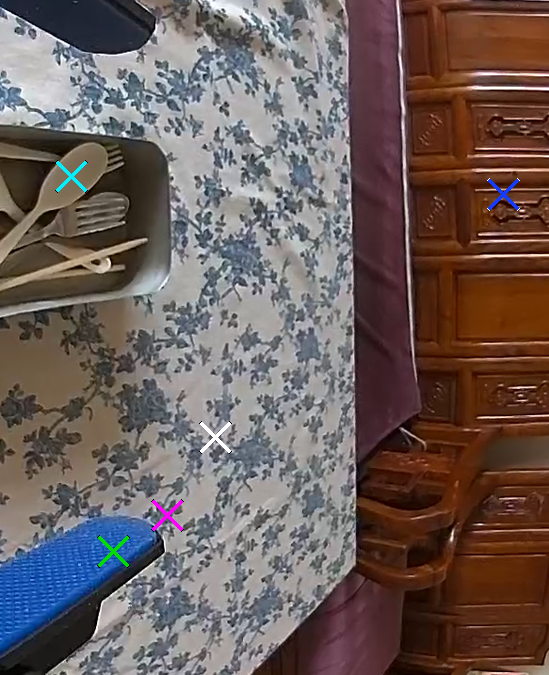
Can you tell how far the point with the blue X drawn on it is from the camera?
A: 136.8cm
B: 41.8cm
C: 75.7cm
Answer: A: 136.8cm
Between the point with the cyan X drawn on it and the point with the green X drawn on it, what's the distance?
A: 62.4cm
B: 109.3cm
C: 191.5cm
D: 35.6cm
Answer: D: 35.6cm
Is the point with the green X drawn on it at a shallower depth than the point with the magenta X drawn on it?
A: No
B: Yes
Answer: B: Yes
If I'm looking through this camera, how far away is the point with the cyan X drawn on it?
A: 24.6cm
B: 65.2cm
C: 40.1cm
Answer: C: 40.1cm
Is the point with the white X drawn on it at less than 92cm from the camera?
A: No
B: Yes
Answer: B: Yes
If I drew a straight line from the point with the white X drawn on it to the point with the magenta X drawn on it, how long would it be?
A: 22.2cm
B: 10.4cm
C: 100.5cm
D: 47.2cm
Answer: B: 10.4cm
